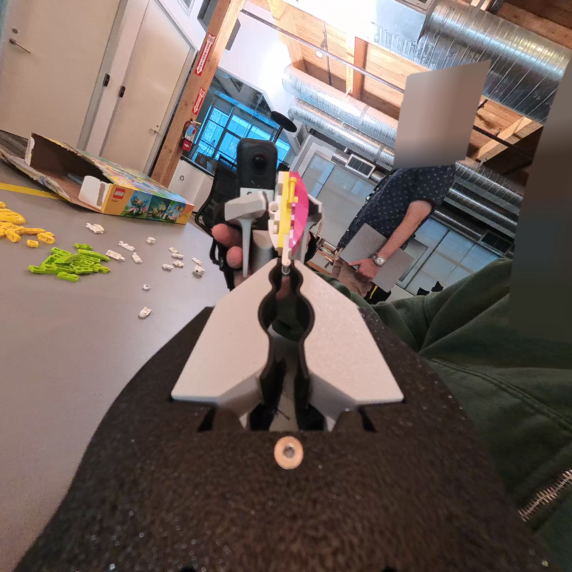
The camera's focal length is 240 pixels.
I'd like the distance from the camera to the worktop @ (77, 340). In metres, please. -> The estimated depth of the worktop @ (77, 340) from the camera is 0.19 m.
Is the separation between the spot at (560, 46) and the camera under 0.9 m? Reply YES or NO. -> NO
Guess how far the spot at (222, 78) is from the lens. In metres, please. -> The spot at (222, 78) has a depth from the camera of 4.70 m.
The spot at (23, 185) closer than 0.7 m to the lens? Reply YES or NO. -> YES
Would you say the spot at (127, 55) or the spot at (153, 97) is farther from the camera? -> Of the spot at (127, 55) and the spot at (153, 97), the one sitting further away is the spot at (153, 97).
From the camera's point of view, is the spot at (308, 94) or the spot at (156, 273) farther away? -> In terms of distance to the camera, between the spot at (156, 273) and the spot at (308, 94) the larger belongs to the spot at (308, 94).
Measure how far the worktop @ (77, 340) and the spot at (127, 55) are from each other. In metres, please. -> Taking depth into account, the worktop @ (77, 340) and the spot at (127, 55) are 4.88 m apart.
